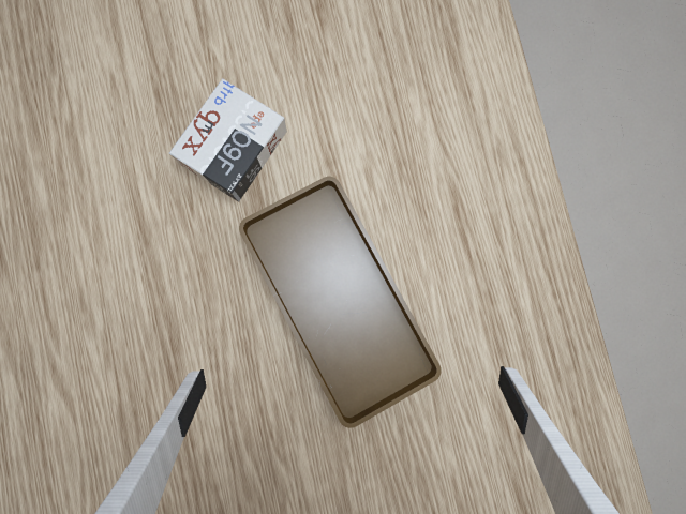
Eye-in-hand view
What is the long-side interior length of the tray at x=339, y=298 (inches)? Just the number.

6.4

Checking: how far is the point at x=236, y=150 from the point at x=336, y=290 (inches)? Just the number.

5.0

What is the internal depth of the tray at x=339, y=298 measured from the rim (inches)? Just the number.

0.6

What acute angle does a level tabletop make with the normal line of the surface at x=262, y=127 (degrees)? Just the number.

90

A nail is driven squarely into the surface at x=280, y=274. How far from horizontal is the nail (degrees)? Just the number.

90

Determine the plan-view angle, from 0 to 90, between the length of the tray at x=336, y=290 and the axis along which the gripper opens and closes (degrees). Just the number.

62

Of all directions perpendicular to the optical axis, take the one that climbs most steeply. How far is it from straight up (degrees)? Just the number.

84

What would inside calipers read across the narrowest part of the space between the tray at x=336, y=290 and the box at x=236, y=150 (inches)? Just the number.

0.7

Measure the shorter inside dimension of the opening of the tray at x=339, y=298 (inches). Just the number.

3.0

